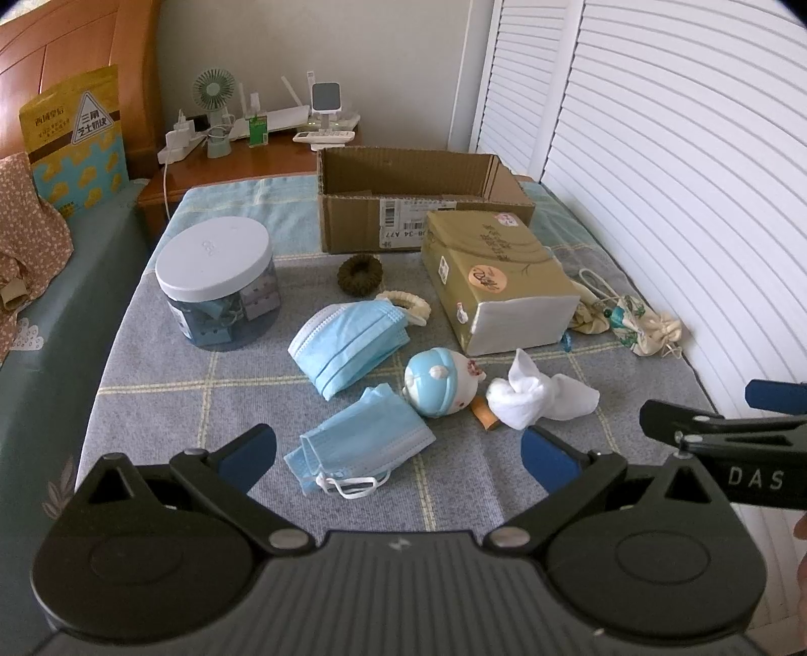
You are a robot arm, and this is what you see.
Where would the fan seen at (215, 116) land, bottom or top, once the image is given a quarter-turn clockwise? top
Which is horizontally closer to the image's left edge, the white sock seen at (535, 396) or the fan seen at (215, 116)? the fan
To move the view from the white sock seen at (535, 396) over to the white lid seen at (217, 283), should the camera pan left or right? left
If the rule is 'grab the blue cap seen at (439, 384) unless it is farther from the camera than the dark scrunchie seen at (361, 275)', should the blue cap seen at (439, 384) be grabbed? yes
